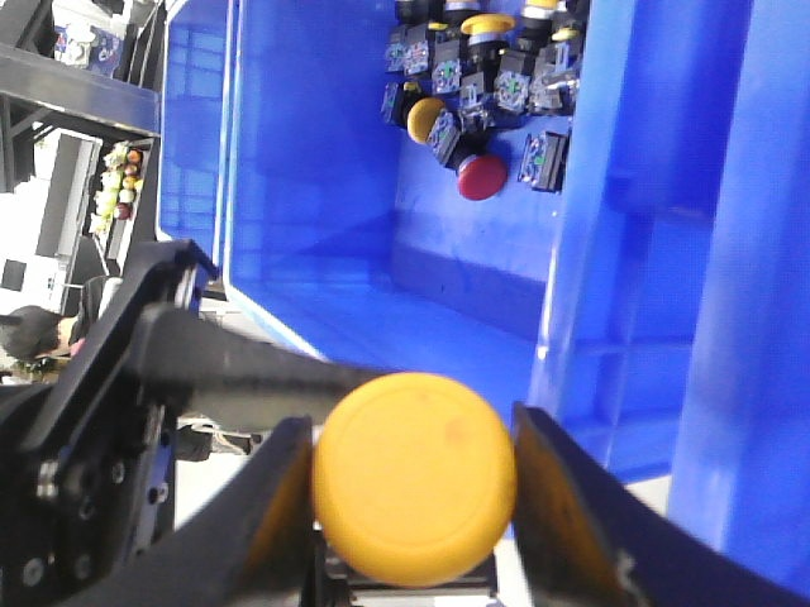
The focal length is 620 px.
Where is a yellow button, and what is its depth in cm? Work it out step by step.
Pixel: (415, 479)
Opposite edges: (313, 479), (515, 479)
Size in pixels = 515 - 313 = 202 px
Physical size: about 3.3 cm
Depth = focal length * physical size / size in pixels = 620 * 3.3 / 202 = 10.1 cm
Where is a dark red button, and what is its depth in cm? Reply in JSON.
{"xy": [480, 178], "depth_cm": 42.9}
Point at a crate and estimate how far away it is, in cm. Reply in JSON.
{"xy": [315, 165], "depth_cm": 53.0}
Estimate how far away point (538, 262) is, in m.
0.406
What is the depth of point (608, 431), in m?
0.200
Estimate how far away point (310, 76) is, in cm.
50.8
